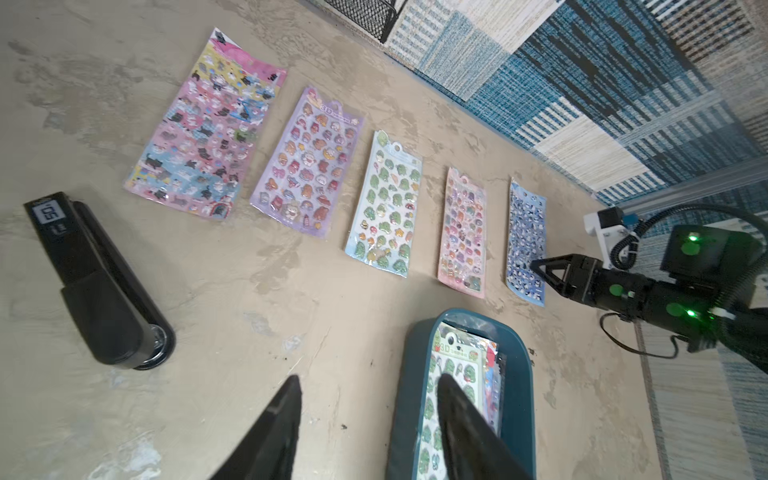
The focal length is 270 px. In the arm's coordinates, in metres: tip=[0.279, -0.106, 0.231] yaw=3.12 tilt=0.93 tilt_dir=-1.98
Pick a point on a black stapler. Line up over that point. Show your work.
Black stapler: pixel (95, 282)
Spot straight below the gripper: (275, 357)
Error right in the image ≈ -0.135 m
Error up in the image ≈ 0.049 m
Image right, in the arm's axes = (cos(yaw), sin(yaw)) = (cos(3.12), sin(3.12)) = (-1.000, 0.022)
Image up, in the arm's axes = (-sin(yaw), cos(yaw)) = (-0.022, -1.000)
Move = error right × image right + error up × image up = -0.135 × (-1.000, 0.022) + 0.049 × (-0.022, -1.000) = (0.134, -0.052) m
New position = tip + move = (0.279, -0.106) + (0.134, -0.052) = (0.413, -0.158) m
Length of the move = √(0.134² + (-0.052)²) = 0.144 m
Lined up already (within 0.02 m)? 0.144 ≥ 0.02, so no
